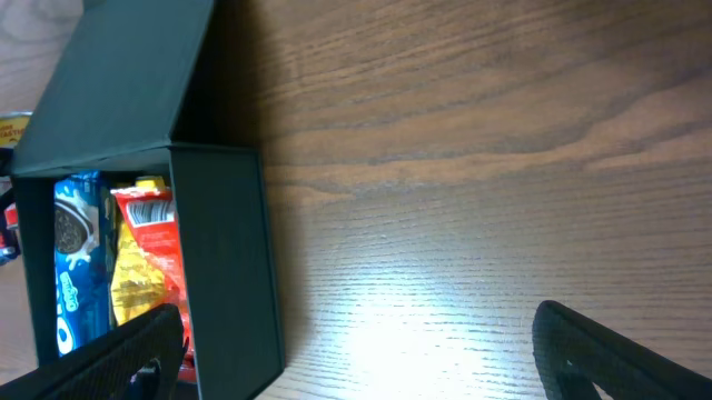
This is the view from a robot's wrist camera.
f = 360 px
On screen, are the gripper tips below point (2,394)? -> No.
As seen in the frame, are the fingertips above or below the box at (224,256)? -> The fingertips appear below the box at (224,256) in the frame.
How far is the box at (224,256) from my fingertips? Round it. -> The box at (224,256) is 7 inches away.
